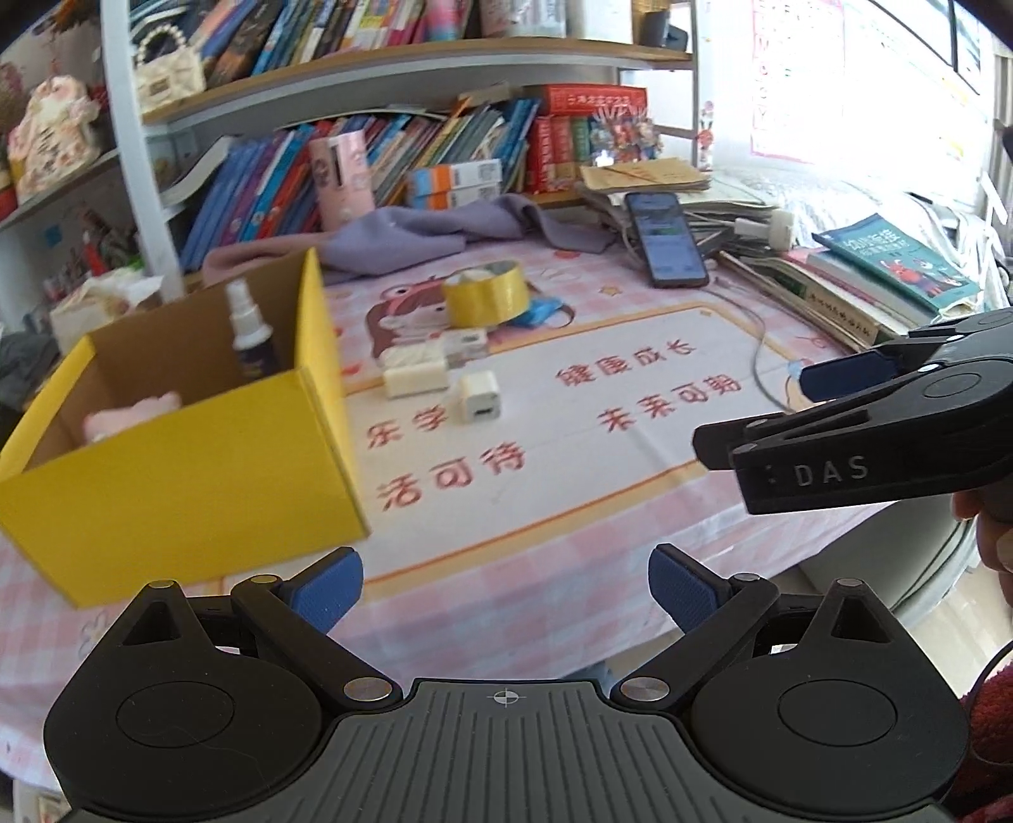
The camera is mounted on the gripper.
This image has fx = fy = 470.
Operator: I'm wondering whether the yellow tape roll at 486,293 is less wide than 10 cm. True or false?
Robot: True.
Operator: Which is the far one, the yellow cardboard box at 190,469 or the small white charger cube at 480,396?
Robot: The small white charger cube.
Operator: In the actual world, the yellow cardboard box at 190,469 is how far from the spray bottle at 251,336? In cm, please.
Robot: 15.5 cm.
